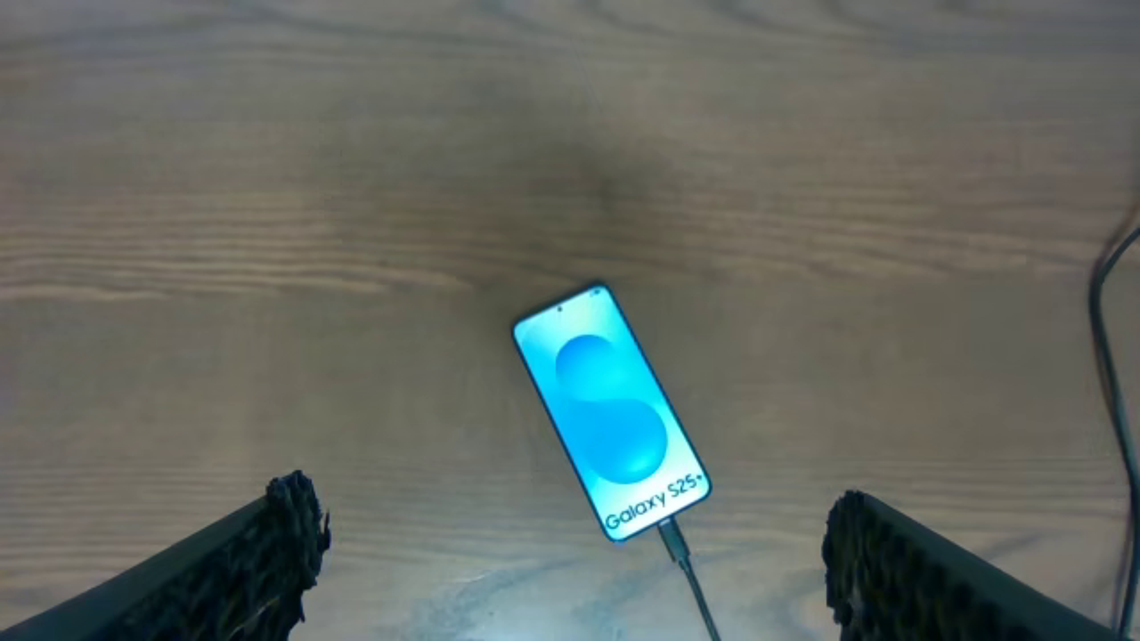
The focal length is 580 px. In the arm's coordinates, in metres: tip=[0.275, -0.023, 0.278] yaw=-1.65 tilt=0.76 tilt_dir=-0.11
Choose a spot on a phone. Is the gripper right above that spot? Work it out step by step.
Phone: pixel (643, 478)
Going straight down, the gripper lands at: (561, 507)
Offset right in the image ≈ 0.053 m
Offset up in the image ≈ 0.019 m
Image right, in the arm's axes = (cos(yaw), sin(yaw)) = (cos(-1.65), sin(-1.65)) = (-0.079, -0.997)
Image up, in the arm's axes = (-sin(yaw), cos(yaw)) = (0.997, -0.079)
Move = offset right × image right + offset up × image up = 0.053 × (-0.079, -0.997) + 0.019 × (0.997, -0.079) = (0.015, -0.054) m
Goal = tip + move = (0.275, -0.023) + (0.015, -0.054) = (0.290, -0.077) m
Length of the move = √(0.015² + (-0.054)²) = 0.056 m
Lined up (within 0.02 m)? 0.056 ≥ 0.02, so no
